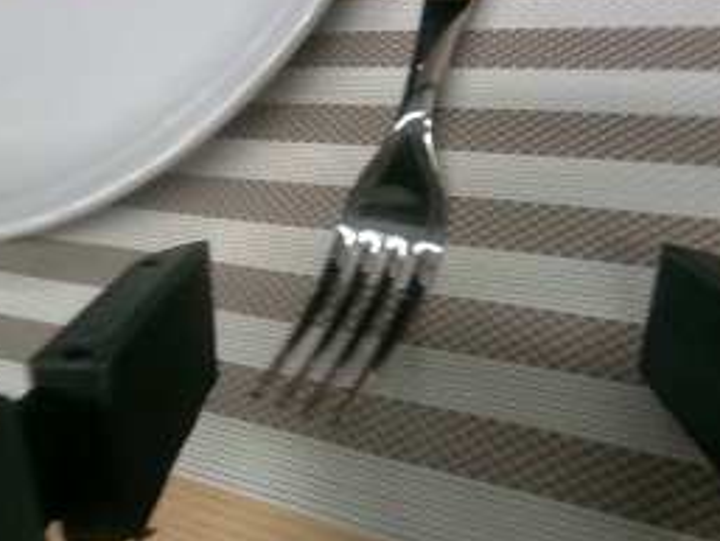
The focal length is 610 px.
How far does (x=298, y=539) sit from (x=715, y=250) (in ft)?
0.32

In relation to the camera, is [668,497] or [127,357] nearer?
[127,357]

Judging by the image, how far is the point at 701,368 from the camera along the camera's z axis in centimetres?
7.9

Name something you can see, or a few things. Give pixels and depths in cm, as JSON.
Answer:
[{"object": "fork", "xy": [379, 248], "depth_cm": 13.6}, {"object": "plate", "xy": [77, 51], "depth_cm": 18.9}]

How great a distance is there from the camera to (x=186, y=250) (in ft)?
0.31

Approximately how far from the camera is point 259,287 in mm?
143

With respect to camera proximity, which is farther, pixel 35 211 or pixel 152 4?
pixel 152 4

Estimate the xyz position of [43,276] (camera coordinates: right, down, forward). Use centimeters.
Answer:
(-8.6, 0.1, 16.6)

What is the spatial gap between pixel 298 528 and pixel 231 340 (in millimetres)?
43

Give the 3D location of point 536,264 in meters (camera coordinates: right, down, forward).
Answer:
(0.036, -0.001, 0.124)

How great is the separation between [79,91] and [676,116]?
16.2cm

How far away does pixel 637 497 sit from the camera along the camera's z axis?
10.4cm

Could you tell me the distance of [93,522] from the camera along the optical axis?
6.9 centimetres

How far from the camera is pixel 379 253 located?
0.14 m

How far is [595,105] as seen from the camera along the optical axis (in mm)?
131

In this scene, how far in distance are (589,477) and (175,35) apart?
0.517ft

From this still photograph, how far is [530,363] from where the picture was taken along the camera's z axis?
0.12 meters
